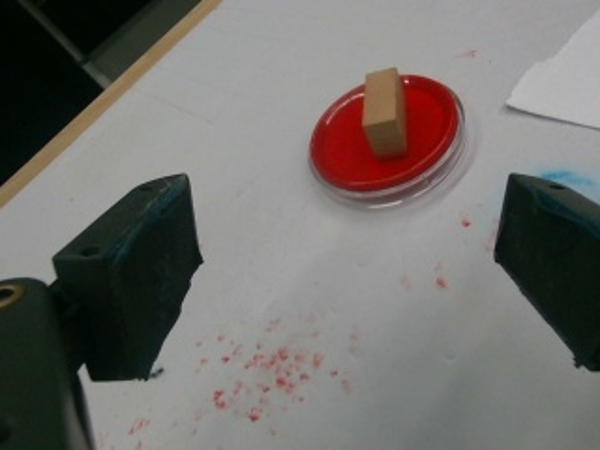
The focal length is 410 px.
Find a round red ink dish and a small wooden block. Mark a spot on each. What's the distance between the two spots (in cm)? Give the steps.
Round red ink dish: pixel (368, 182), depth: about 18.6 cm
Small wooden block: pixel (385, 107), depth: about 17.5 cm
Gap across the image: about 3.2 cm
Depth gap = 18.6 - 17.5 = 1.1 cm
Total distance = sqrt(gap across the image^2 + depth gap^2) = sqrt(3.2^2 + 1.1^2) = 3.4 cm
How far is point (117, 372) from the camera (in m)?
0.075
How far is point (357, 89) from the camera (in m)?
0.225
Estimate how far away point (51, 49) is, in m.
1.371
